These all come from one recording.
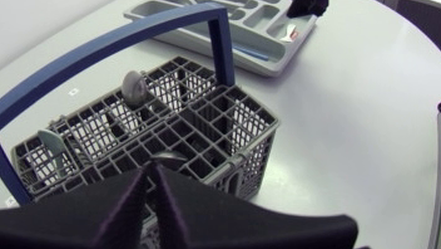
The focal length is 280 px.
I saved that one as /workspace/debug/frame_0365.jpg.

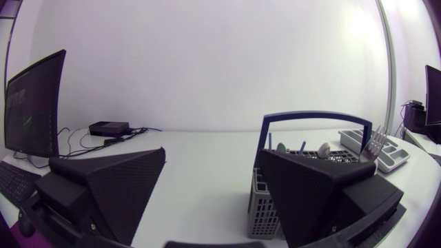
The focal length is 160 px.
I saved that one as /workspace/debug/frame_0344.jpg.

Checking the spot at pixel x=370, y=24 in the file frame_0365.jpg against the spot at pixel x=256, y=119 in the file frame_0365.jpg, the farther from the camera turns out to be the spot at pixel x=370, y=24 in the file frame_0365.jpg.
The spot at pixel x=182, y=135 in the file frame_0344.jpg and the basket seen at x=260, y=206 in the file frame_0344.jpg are 0.622 m apart.
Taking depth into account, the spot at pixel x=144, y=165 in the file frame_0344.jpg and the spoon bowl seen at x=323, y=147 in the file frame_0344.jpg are 0.321 m apart.
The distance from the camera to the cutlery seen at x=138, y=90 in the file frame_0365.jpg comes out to 0.259 m.
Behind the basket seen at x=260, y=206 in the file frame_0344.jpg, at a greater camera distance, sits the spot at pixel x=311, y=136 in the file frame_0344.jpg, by 0.507 m.
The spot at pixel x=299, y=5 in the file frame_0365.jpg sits 0.423 m from the camera.
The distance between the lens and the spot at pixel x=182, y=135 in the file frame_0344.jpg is 0.764 m.
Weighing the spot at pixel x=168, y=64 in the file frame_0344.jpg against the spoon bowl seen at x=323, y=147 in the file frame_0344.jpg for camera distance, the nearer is the spoon bowl seen at x=323, y=147 in the file frame_0344.jpg.
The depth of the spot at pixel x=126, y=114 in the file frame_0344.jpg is 0.828 m.
